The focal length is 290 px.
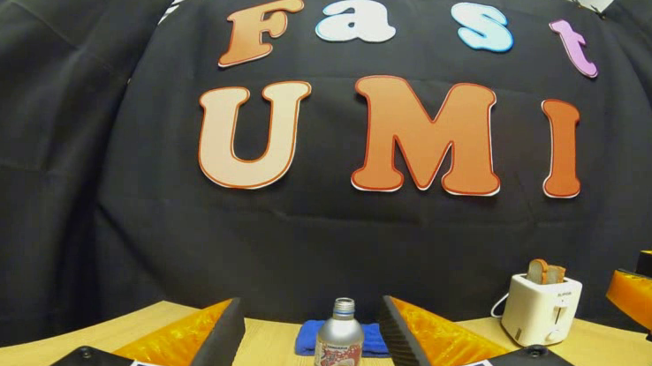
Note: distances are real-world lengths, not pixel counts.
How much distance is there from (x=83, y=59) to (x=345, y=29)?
0.465 meters

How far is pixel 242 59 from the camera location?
40.7 cm

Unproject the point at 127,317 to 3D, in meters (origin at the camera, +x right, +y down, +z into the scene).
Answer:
(-0.236, 0.186, 0.242)

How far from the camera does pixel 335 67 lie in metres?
0.370

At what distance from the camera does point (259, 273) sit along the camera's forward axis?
12.54 inches

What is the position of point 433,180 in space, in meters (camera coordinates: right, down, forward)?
(0.124, -0.003, 0.309)

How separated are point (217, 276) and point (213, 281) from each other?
0.011 meters

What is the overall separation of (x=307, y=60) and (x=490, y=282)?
0.436 m

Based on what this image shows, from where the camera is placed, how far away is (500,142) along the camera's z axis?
0.312 meters

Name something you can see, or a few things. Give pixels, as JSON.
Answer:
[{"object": "white toaster", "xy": [541, 309]}, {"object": "water bottle", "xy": [337, 351]}]

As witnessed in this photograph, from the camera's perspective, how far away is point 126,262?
32.6 centimetres

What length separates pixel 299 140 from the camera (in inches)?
13.36

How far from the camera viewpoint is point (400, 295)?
12.07 inches

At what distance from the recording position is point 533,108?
316 millimetres

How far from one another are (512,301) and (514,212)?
125 millimetres
